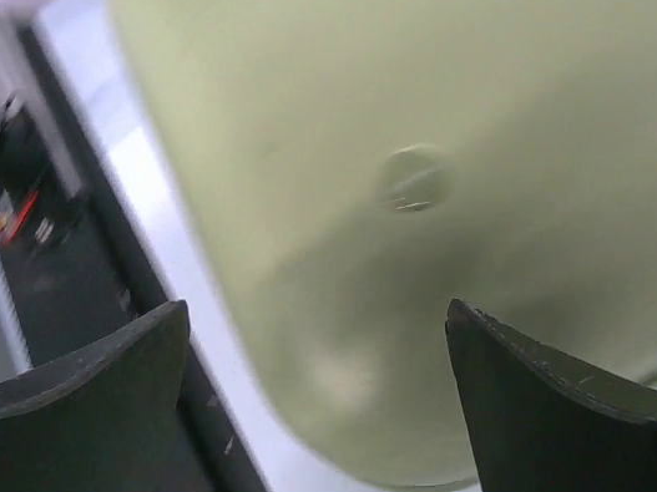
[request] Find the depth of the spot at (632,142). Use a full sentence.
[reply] In this image, the depth of the spot at (632,142) is roughly 194 mm.
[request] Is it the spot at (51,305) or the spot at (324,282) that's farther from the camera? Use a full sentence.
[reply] Of the spot at (51,305) and the spot at (324,282), the camera is farther from the spot at (51,305).
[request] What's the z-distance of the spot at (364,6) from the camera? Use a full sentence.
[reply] The spot at (364,6) has a depth from the camera of 242 mm.
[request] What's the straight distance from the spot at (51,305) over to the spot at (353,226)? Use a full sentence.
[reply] The distance from the spot at (51,305) to the spot at (353,226) is 407 mm.
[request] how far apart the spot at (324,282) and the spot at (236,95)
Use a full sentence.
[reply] As the crow flies, the spot at (324,282) to the spot at (236,95) is 107 mm.
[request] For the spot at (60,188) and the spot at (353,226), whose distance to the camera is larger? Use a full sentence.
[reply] Of the pair the spot at (60,188) and the spot at (353,226), the one farther out is the spot at (60,188).
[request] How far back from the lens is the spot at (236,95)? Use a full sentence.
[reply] The distance from the camera to the spot at (236,95) is 245 mm.
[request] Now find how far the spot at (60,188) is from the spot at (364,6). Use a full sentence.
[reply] The distance of the spot at (364,6) from the spot at (60,188) is about 435 mm.
